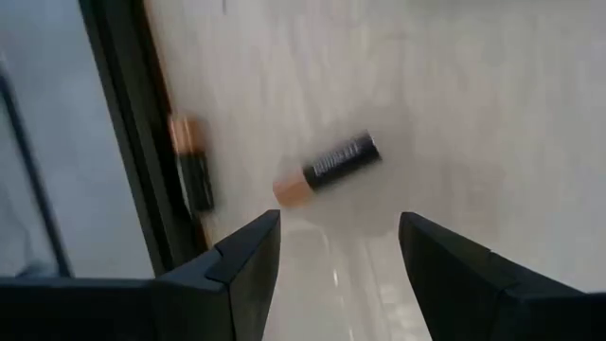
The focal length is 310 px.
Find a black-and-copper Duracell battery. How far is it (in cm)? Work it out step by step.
Pixel: (354, 154)
Edge pixels: (278, 199), (374, 143)
Size in the image = √((374 - 278)² + (199 - 143)²) = 111 px
True size ≈ 5.0 cm
Depth = focal length · true size / size in the image = 310 · 5.0 / 111 = 14.0 cm
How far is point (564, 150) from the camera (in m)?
0.122
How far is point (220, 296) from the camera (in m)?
0.057
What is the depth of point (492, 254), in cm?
7.4
